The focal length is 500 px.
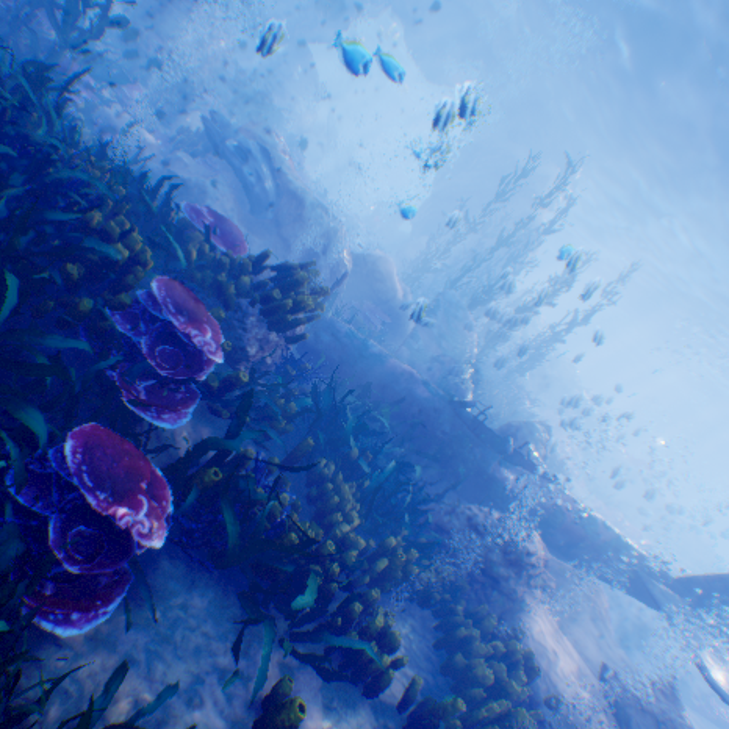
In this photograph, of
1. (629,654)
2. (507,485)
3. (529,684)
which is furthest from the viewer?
(629,654)

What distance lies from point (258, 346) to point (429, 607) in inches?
171

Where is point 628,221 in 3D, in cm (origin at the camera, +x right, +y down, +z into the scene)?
(1693, -923, 3388)

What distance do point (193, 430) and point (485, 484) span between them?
663cm

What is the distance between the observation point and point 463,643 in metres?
6.44

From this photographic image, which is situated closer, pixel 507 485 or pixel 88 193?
pixel 88 193

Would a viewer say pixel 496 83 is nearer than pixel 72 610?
No

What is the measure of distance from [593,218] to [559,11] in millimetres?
21364

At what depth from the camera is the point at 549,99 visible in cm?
2793

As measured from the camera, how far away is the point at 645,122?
2231 cm

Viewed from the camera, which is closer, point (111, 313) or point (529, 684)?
point (111, 313)

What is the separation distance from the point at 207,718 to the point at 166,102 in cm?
1653

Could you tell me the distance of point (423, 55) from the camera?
30.9 metres

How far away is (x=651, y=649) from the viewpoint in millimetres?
17517

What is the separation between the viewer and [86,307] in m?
4.20

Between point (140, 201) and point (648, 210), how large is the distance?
30.6 meters

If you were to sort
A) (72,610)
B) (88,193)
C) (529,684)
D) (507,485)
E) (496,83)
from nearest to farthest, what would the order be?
(72,610) → (88,193) → (529,684) → (507,485) → (496,83)

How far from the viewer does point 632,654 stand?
16939 millimetres

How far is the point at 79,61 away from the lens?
33.9 feet

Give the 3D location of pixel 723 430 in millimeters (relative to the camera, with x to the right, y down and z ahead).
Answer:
(44515, 8407, 65633)

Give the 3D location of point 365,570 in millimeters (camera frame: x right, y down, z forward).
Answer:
(-11, 2468, 5961)

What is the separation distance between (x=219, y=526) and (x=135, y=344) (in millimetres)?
1900

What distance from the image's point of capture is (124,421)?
171 inches
